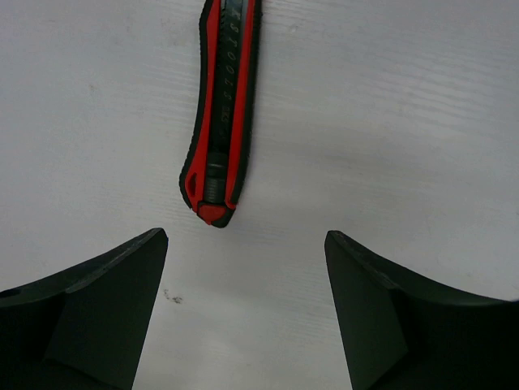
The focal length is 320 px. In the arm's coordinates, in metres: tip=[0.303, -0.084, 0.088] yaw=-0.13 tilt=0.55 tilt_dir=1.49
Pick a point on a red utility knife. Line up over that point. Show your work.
Red utility knife: pixel (215, 166)
Going straight down, the gripper lands at: (251, 192)
Gap right in the picture ≈ -0.021 m
Gap up in the picture ≈ 0.020 m
Picture right, in the arm's axes = (cos(yaw), sin(yaw)) = (cos(-0.13), sin(-0.13)) = (0.992, -0.130)
Picture up, in the arm's axes = (-sin(yaw), cos(yaw)) = (0.130, 0.992)
Move = gap right · picture right + gap up · picture up = -0.021 · (0.992, -0.130) + 0.020 · (0.130, 0.992) = (-0.018, 0.023) m
Target = tip + move = (0.303, -0.084) + (-0.018, 0.023) = (0.285, -0.061) m
Distance to move = √((-0.018)² + 0.023²) = 0.029 m
Lined up before the move (within 0.02 m)? 0.029 ≥ 0.02, so no
